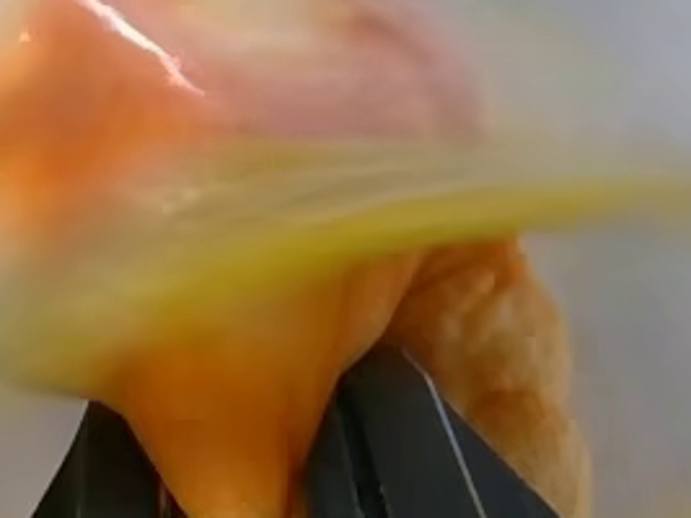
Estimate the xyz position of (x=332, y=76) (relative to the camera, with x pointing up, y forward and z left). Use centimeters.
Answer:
(1.3, 7.5, 0.1)

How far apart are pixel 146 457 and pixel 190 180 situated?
0.019 metres

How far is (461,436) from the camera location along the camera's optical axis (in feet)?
0.235

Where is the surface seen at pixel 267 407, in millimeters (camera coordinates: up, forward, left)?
(-10, 68, 5)

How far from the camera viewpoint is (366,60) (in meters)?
0.078

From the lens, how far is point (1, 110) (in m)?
0.072

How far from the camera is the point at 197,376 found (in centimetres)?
6.7

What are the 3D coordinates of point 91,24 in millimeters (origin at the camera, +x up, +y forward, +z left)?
(17, 74, 19)

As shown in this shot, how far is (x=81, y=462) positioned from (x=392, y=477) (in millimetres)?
21

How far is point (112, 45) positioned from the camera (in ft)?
0.238

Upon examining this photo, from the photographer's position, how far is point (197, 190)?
0.068m

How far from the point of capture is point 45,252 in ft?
0.220

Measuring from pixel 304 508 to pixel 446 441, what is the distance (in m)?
0.011

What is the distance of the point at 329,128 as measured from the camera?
0.074 meters

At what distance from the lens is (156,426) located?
6.7 cm

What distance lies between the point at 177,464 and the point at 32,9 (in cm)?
3.8
